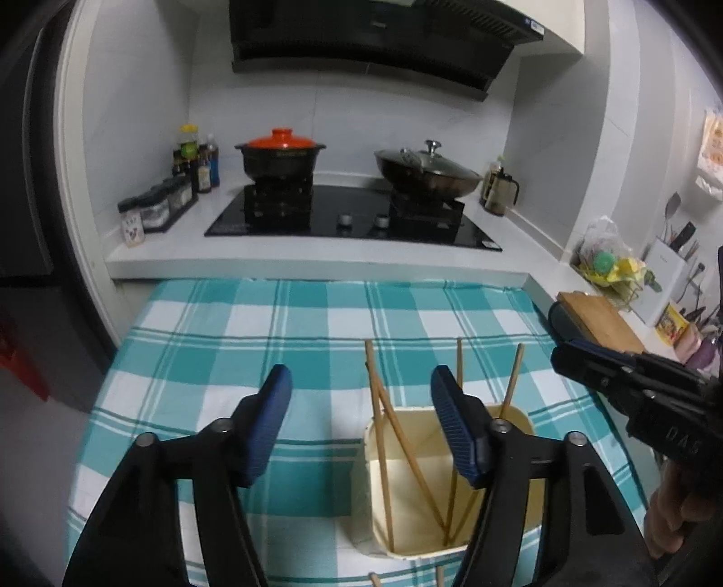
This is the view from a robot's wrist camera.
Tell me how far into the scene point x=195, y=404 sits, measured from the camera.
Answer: 30.4 centimeters from the camera.
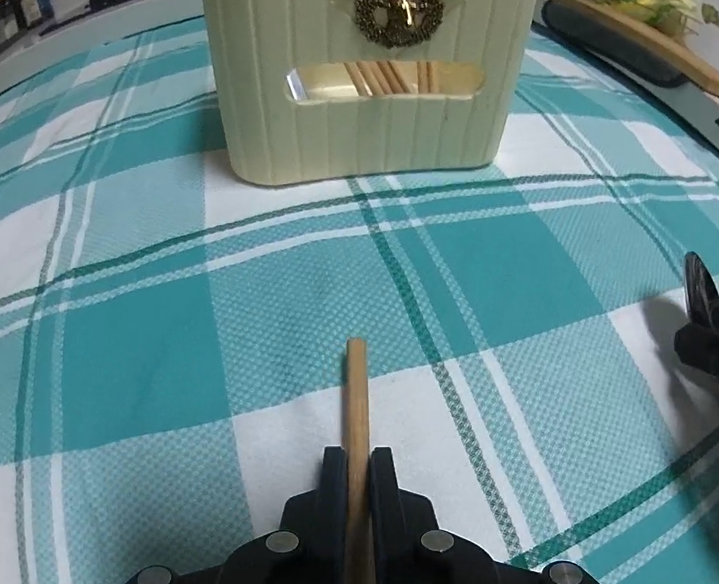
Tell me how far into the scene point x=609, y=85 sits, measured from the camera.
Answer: 39.4 centimeters from the camera.
